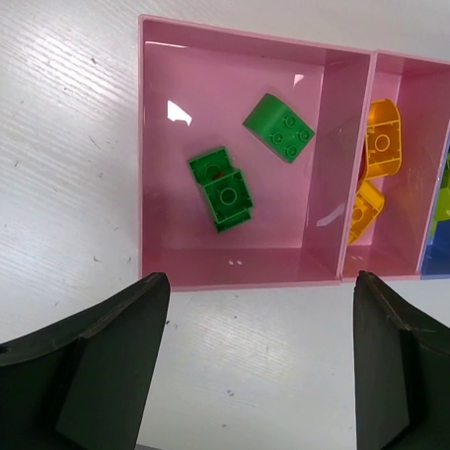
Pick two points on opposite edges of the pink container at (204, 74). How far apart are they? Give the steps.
True size ≈ 16.3 cm
Edge pixels: (141, 153), (360, 153)
Size in pixels = 360 − 141 = 219 px
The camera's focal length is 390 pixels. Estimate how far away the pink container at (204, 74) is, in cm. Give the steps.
Depth = focal length × true size ÷ size in pixels = 390 × 16.3 ÷ 219 = 29.0 cm
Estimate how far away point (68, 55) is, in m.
0.266
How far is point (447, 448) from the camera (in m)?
0.065
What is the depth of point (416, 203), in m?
0.321
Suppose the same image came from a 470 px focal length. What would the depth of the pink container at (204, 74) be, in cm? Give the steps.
Depth = focal length × true size ÷ size in pixels = 470 × 16.3 ÷ 219 = 35.0 cm
